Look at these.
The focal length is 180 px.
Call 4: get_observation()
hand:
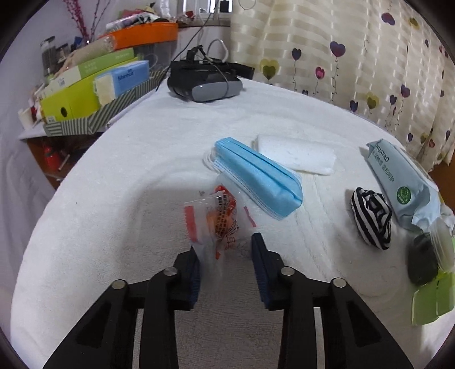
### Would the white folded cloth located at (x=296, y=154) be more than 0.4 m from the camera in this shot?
No

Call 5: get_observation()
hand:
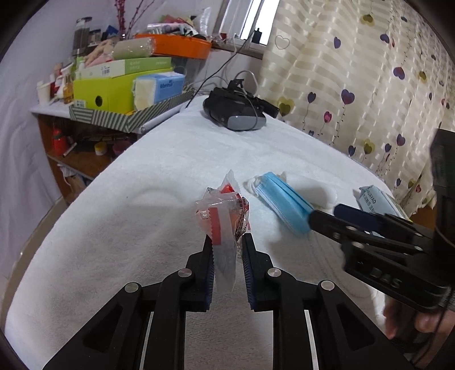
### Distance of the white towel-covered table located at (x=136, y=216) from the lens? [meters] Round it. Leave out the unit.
0.16

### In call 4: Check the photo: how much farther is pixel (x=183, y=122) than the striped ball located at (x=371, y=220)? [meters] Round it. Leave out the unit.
0.11

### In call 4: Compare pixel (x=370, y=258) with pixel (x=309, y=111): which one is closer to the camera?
pixel (x=370, y=258)

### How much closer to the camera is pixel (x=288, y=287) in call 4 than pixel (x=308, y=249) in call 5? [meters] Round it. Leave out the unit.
0.11

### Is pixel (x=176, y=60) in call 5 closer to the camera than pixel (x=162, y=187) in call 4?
No

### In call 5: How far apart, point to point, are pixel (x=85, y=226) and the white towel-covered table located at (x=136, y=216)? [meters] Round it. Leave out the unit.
0.06

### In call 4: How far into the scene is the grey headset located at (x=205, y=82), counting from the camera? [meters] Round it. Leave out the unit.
0.26

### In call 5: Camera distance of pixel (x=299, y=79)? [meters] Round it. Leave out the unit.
0.49

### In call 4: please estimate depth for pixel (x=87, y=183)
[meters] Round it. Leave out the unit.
0.15

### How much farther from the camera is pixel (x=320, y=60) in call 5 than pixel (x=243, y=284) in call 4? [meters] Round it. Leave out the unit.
0.32

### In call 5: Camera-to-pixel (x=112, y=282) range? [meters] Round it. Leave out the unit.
0.10

